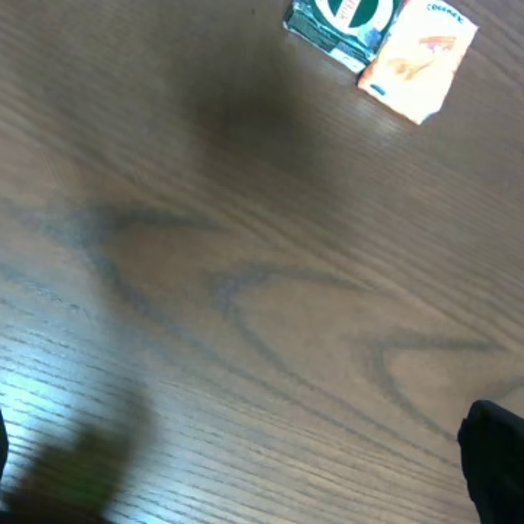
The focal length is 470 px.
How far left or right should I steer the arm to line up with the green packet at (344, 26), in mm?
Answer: right by 72
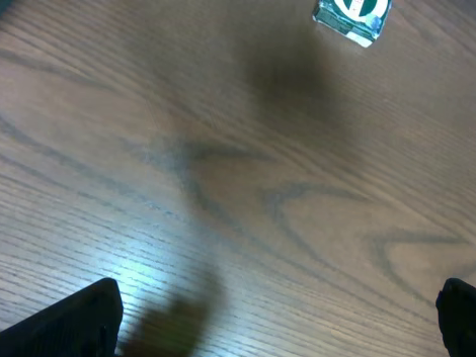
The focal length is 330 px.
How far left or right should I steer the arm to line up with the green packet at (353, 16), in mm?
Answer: right by 69
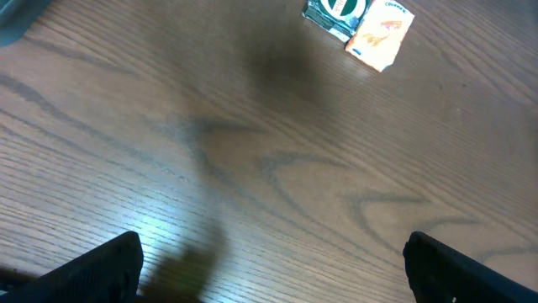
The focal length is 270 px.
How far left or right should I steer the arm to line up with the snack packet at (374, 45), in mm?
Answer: right by 114
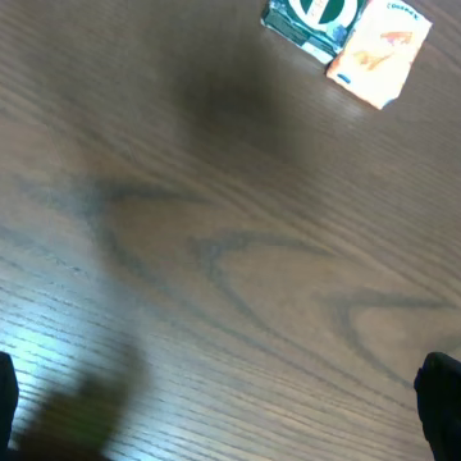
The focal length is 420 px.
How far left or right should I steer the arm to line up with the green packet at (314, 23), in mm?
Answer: right by 72
